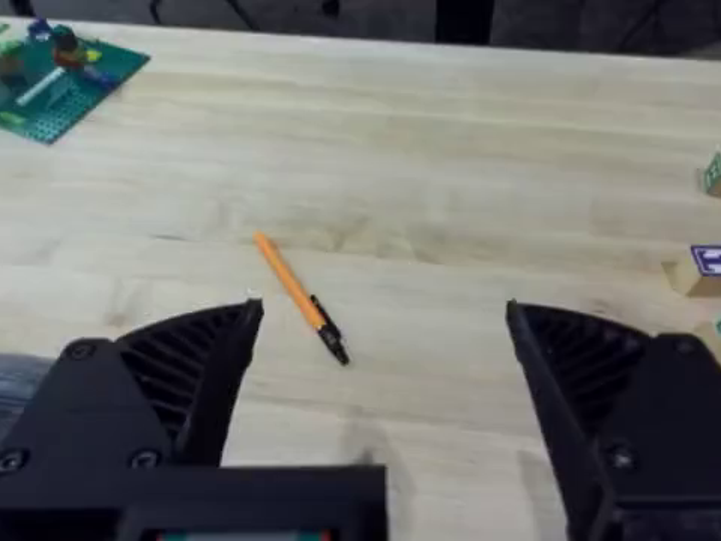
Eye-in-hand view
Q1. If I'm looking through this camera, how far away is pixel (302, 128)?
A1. Pixel (302, 128) sits about 560 millimeters away.

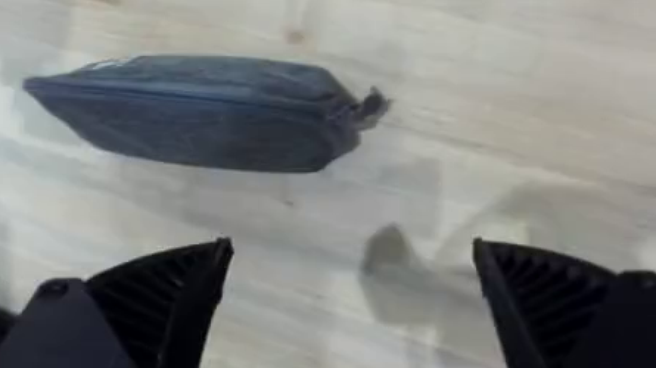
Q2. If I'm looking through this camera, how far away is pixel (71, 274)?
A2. Pixel (71, 274) sits about 484 millimeters away.

